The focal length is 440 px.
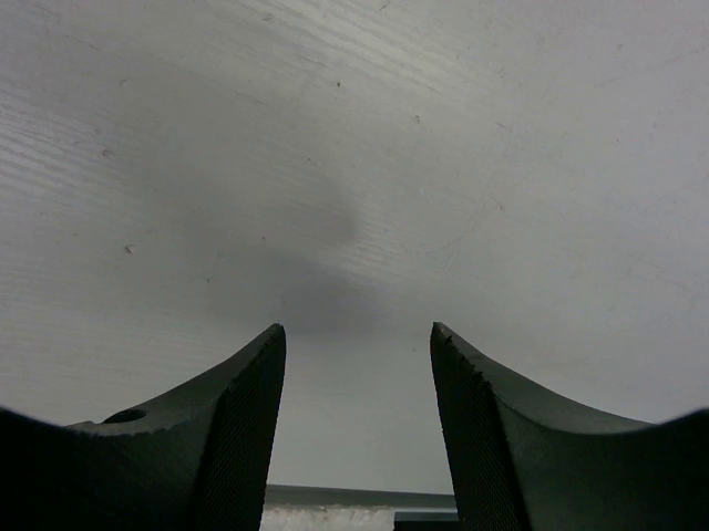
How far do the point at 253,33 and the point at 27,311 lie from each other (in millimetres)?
133

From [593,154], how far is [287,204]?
14.3 centimetres

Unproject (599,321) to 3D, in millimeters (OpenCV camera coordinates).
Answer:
(136, 28, 248)

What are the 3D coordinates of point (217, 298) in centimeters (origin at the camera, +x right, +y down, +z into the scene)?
(-6.1, 1.1, 18.1)

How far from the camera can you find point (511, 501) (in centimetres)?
7.5

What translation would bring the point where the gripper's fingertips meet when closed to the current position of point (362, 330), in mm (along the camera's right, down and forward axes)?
(1, 9, 57)

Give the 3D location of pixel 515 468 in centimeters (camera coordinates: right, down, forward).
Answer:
(2.6, 3.3, 7.3)

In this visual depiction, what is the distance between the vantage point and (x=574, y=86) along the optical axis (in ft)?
0.60

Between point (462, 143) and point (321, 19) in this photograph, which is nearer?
point (321, 19)

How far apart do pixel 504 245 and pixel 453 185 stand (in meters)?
0.04

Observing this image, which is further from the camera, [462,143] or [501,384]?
[462,143]

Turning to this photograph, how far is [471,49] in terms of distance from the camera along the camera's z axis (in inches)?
6.55

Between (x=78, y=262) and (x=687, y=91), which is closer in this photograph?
(x=78, y=262)

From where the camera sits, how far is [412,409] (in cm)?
23.7

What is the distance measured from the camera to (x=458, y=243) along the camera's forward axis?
0.659 feet

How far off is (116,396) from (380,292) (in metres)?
0.12

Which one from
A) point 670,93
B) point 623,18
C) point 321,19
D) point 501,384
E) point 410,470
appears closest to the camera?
point 501,384

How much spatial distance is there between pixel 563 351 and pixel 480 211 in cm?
11.0

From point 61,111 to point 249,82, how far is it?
0.201 feet

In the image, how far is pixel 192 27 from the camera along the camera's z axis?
14.0 centimetres

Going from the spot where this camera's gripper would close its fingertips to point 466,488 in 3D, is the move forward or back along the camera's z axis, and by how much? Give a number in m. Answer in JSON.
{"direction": "back", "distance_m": 0.044}

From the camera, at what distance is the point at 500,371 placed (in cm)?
10.4

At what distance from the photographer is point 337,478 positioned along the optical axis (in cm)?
24.4

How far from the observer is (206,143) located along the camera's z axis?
155mm

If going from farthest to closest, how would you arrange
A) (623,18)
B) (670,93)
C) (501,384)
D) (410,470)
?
(410,470) > (670,93) > (623,18) > (501,384)

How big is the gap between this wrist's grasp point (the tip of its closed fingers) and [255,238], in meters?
0.06

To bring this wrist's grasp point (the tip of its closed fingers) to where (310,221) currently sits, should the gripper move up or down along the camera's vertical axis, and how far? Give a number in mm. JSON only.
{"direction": "up", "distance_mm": 39}
